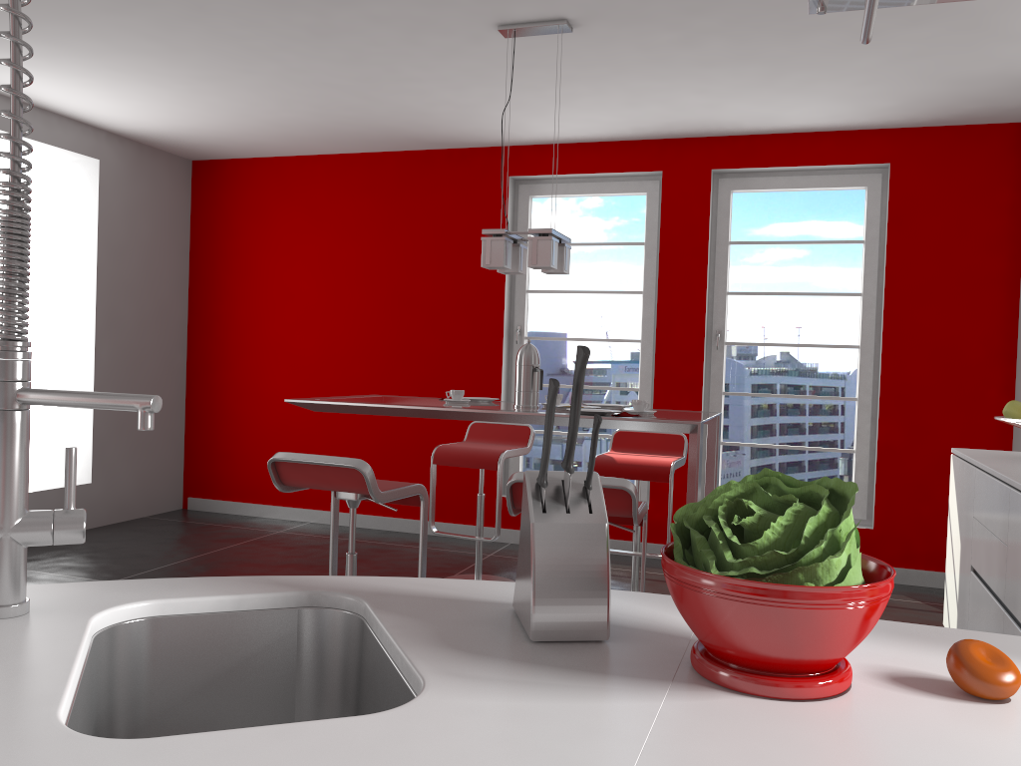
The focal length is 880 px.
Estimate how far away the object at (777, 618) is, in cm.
90.4
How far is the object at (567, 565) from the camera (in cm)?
104.2
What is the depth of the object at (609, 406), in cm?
389.7
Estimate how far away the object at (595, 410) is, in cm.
338.6
